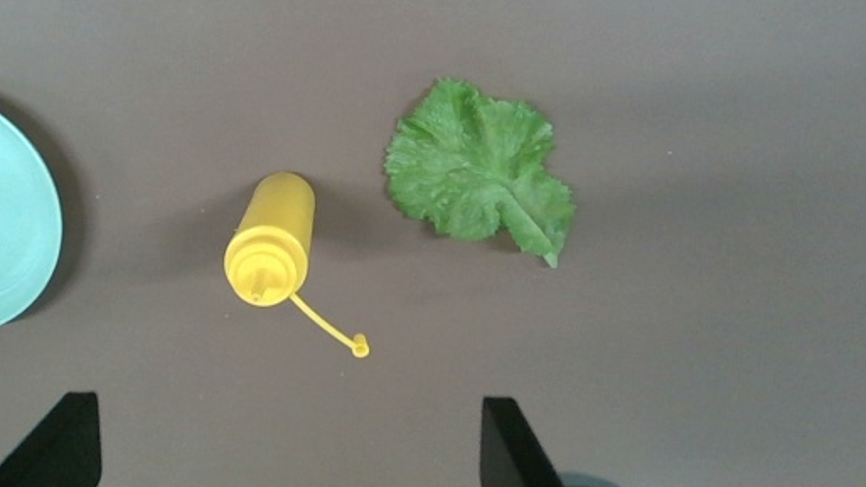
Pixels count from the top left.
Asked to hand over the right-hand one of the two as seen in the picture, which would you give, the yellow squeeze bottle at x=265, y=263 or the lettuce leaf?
the lettuce leaf
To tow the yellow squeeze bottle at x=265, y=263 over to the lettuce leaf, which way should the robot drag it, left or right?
right
